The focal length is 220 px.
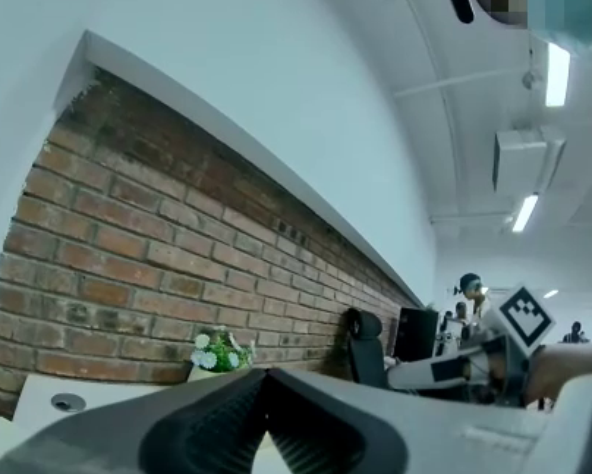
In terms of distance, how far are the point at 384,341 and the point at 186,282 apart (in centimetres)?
181.9

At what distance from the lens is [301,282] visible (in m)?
0.886

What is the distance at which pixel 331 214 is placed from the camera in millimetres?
889

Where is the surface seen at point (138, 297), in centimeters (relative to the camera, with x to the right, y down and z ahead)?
(-35.3, 13.4, 40.9)

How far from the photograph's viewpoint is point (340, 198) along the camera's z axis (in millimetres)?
871

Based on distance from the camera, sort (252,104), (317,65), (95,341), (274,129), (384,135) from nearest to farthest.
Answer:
(95,341) → (252,104) → (274,129) → (317,65) → (384,135)

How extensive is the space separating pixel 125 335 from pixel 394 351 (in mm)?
2067

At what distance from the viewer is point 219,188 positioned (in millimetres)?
606

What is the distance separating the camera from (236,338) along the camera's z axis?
2.034 ft

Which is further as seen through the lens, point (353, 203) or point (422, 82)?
point (422, 82)

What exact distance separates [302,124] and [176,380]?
0.850 meters

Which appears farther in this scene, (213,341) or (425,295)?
(425,295)

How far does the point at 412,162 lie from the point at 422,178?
643mm

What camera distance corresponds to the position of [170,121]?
0.492m

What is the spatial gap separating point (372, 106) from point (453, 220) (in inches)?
111.67

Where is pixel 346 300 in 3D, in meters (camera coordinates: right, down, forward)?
(0.285, 0.345, 1.197)

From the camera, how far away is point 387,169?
140.6 centimetres

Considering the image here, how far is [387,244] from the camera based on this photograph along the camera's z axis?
134.2cm

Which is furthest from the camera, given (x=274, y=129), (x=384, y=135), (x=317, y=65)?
(x=384, y=135)

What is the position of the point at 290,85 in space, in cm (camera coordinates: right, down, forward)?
(-0.3, -49.0, 65.3)

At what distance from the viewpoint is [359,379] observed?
0.862m

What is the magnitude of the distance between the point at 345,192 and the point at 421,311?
1481 mm

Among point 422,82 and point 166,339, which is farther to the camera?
point 422,82
